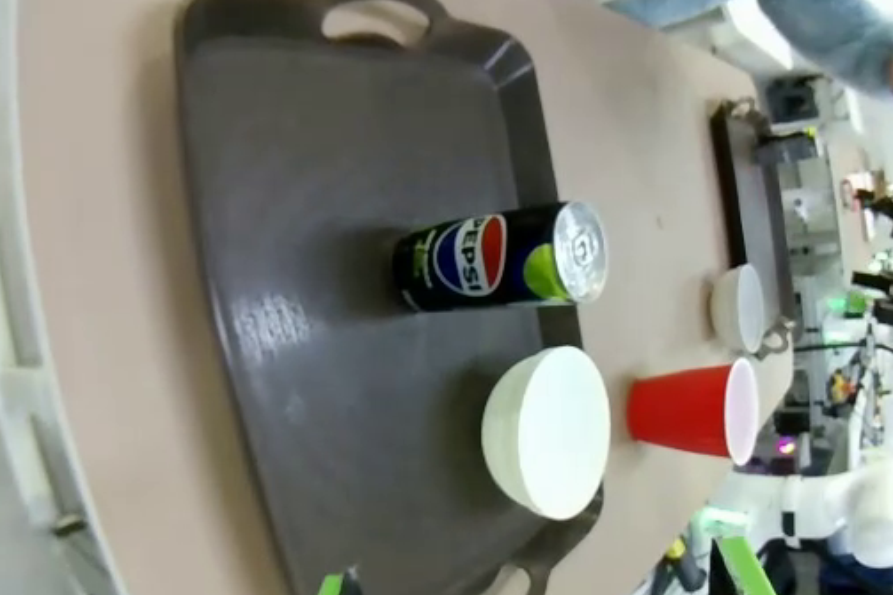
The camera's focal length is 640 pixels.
Edge to edge, the dark can at (542, 254) spans 4.5 cm.
The overall length of the dark can at (542, 254) works out to 12.0 cm.
In this photo, of the white bowl at (547, 423) and the dark can at (542, 254), the one closer to the camera is the dark can.
